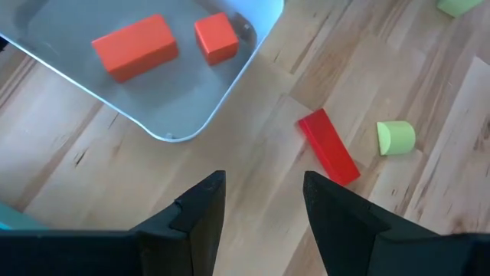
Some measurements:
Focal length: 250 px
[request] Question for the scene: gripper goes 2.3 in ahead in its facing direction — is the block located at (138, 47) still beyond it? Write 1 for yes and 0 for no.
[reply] 1
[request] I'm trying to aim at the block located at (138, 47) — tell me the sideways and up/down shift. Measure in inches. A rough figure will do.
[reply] 4 to the left, 2 up
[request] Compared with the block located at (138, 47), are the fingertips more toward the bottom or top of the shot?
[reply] bottom
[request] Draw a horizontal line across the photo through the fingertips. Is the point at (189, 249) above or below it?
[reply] below
